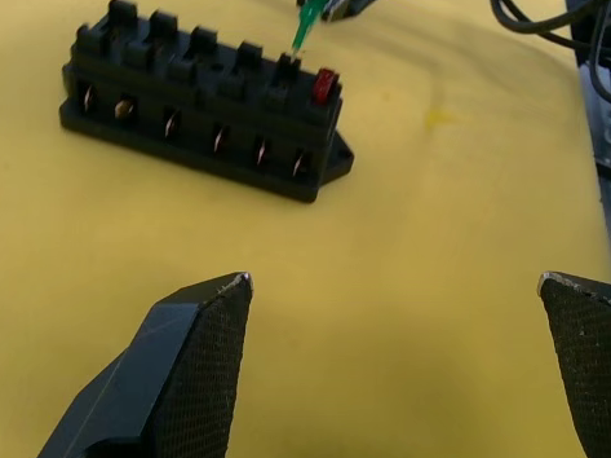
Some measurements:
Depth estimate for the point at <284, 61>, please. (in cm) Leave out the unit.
18.8

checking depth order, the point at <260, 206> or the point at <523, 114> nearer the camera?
point at <260, 206>

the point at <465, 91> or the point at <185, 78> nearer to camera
point at <185, 78>

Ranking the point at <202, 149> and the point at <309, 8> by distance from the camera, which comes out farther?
point at <202, 149>

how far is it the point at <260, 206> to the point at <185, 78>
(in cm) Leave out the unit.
5.1

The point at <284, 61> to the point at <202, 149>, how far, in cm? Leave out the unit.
4.3

